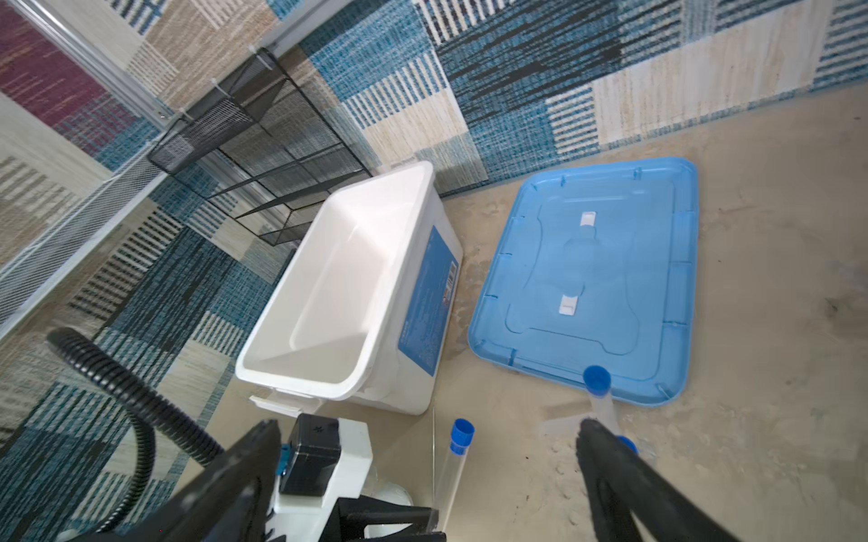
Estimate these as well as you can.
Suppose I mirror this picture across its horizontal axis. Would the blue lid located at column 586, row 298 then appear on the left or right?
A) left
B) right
B) right
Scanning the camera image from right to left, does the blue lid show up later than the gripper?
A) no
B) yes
A) no
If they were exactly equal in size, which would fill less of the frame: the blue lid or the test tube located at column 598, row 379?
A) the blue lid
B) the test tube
A) the blue lid
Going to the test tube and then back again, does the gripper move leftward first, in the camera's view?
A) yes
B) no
B) no
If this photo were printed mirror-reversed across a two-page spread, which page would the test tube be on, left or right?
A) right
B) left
B) left
